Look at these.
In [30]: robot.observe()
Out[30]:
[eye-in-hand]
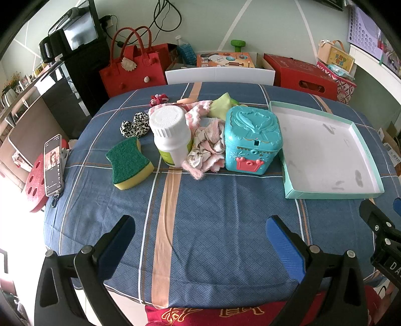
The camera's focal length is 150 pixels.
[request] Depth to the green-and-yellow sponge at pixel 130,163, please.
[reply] Roughly 25.5 centimeters
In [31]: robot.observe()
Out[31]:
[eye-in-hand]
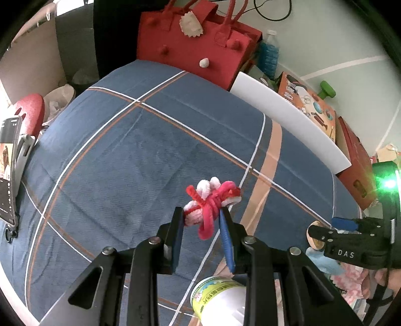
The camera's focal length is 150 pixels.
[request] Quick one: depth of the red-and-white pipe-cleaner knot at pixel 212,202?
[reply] Roughly 12.2 centimeters
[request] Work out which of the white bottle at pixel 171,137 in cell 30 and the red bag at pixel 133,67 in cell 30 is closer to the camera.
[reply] The white bottle
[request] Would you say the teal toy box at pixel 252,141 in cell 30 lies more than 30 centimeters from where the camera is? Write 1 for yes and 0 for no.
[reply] 0
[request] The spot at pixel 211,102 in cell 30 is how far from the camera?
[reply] Roughly 31.3 centimeters
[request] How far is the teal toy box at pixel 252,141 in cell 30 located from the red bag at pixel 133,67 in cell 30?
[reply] Roughly 58.1 centimeters
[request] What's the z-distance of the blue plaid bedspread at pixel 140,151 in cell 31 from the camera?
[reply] Roughly 18.4 centimeters
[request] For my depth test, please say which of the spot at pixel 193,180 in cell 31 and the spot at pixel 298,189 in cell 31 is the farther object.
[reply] The spot at pixel 298,189 in cell 31
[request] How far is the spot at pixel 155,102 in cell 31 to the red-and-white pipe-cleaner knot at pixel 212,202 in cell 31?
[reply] Roughly 19.0 centimeters
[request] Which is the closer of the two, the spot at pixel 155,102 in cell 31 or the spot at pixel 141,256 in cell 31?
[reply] The spot at pixel 141,256 in cell 31
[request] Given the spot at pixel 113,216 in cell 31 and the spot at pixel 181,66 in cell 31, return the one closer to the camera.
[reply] The spot at pixel 113,216 in cell 31
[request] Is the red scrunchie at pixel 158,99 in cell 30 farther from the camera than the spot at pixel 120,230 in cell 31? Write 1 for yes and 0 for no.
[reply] 1
